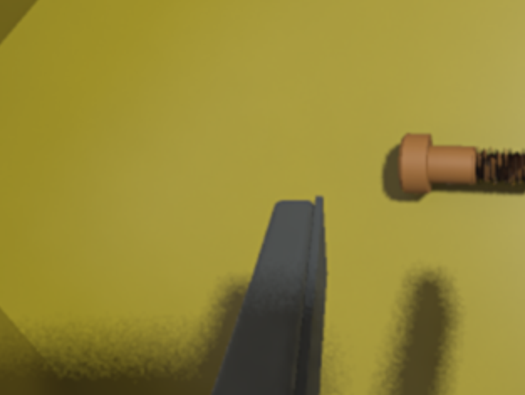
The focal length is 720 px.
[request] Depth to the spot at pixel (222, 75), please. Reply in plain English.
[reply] The z-distance from the camera to the spot at pixel (222, 75) is 0.17 meters.
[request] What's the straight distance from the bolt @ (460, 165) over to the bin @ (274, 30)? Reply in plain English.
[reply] In the real scene, the bolt @ (460, 165) and the bin @ (274, 30) are separated by 0.06 meters, point to point.
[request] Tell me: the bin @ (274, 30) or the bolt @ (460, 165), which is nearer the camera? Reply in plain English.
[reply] In the comparison between the bin @ (274, 30) and the bolt @ (460, 165), the closer to the camera is the bolt.
